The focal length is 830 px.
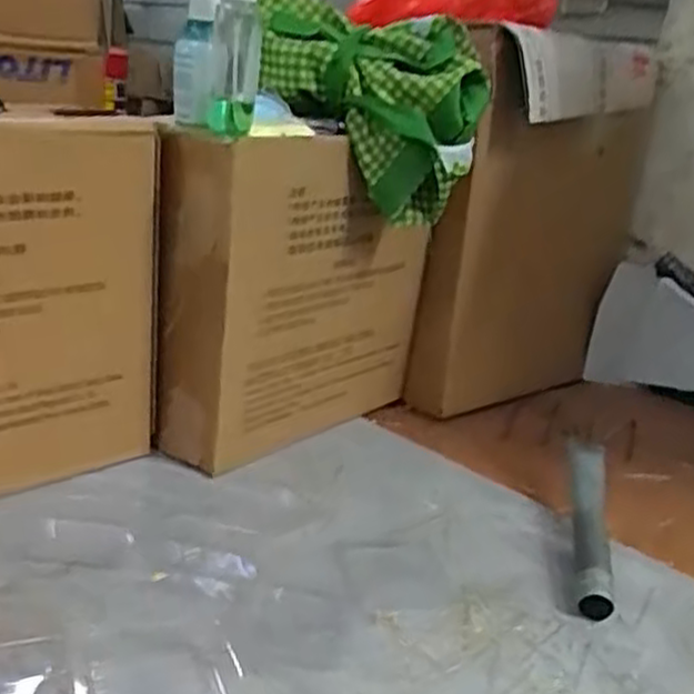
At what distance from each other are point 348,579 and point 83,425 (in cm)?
24.9

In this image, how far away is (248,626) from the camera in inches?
20.10

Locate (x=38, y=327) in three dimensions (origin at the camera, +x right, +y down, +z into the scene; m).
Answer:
(-0.230, -0.015, 0.611)

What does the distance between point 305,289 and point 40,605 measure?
1.091ft

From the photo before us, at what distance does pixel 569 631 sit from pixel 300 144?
0.403 meters

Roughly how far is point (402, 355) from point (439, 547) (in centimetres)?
27.3

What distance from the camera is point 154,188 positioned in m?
0.650

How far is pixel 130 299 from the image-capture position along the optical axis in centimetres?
66.3

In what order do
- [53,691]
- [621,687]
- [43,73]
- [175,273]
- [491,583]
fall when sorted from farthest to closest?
[43,73] → [175,273] → [491,583] → [621,687] → [53,691]

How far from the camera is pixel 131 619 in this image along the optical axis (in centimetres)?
50.2

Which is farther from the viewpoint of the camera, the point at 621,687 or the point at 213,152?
the point at 213,152

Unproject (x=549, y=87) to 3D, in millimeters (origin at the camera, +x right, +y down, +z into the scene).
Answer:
(188, -242, 789)

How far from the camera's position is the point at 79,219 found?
1.984 ft

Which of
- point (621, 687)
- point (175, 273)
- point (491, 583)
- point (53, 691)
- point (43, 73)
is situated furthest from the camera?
point (43, 73)

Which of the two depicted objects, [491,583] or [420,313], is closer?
[491,583]

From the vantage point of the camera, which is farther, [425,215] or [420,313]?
[420,313]

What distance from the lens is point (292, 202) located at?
0.663m

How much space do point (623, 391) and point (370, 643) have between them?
0.619 meters

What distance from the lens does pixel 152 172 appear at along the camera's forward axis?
0.644m

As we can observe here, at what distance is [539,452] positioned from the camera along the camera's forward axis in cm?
83.3

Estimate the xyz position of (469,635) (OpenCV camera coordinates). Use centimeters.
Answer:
(7.9, 18.6, 53.7)

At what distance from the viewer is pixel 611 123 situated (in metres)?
0.937

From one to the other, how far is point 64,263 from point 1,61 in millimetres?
281
